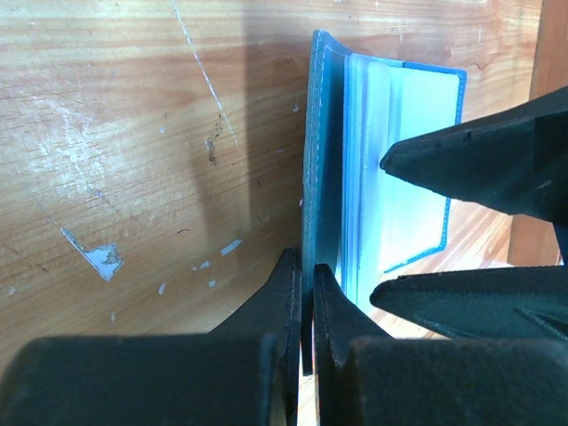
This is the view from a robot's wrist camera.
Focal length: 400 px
Of point (x=482, y=287) and point (x=221, y=104), the shallower in depth is point (x=482, y=287).
Of point (x=85, y=404) and point (x=138, y=263), the shallower in depth is point (x=85, y=404).
Straight-line distance, point (x=96, y=225) to point (x=85, y=404): 78 mm.
